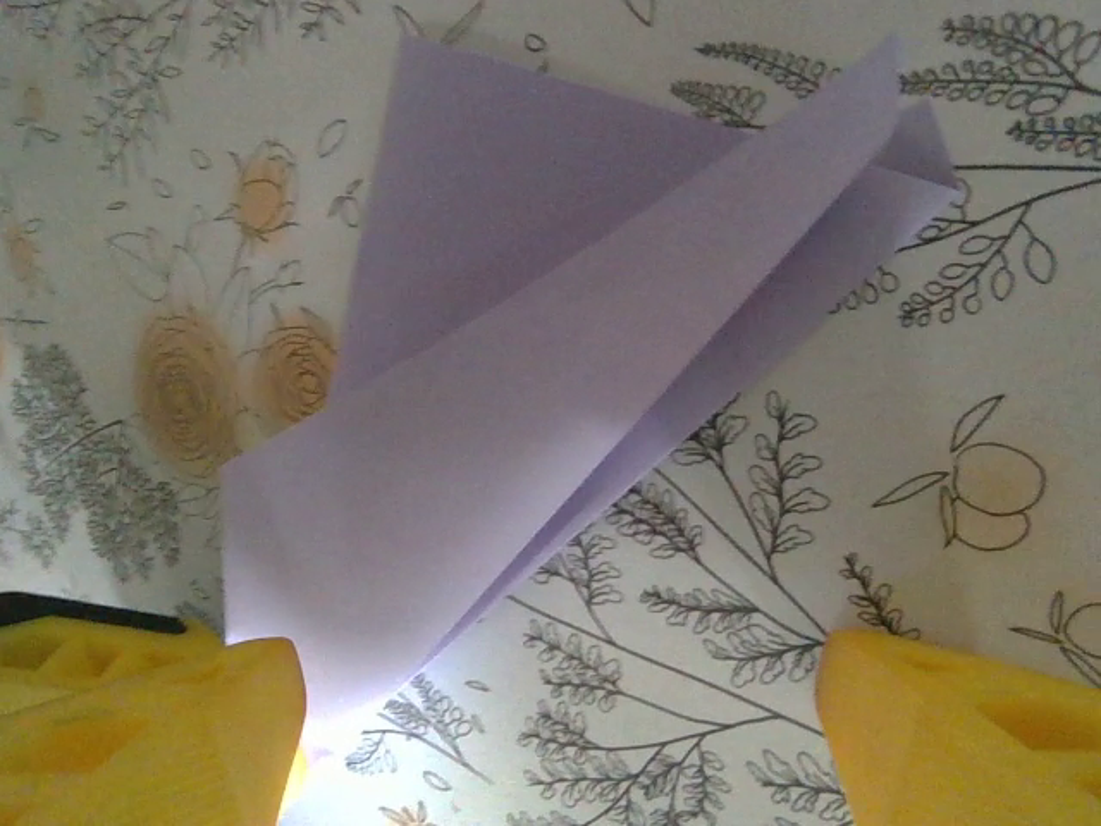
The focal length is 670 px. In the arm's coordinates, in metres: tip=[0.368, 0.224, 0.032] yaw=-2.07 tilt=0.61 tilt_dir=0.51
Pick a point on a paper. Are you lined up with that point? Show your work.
Paper: at (556, 314)
Spot straight below the gripper: (620, 618)
Offset right in the picture ≈ -0.005 m
Offset up in the picture ≈ 0.049 m
Picture right, in the arm's axes = (cos(yaw), sin(yaw)) = (cos(-2.07), sin(-2.07)) = (-0.479, -0.878)
Picture up, in the arm's axes = (-sin(yaw), cos(yaw)) = (0.878, -0.479)
Move = offset right × picture right + offset up × picture up = -0.005 × (-0.479, -0.878) + 0.049 × (0.878, -0.479) = (0.045, -0.019) m
Target = tip + move = (0.368, 0.224) + (0.045, -0.019) = (0.413, 0.205) m
Distance to move = √(0.045² + (-0.019)²) = 0.049 m
Lined up (within 0.02 m)? 0.049 ≥ 0.02, so no
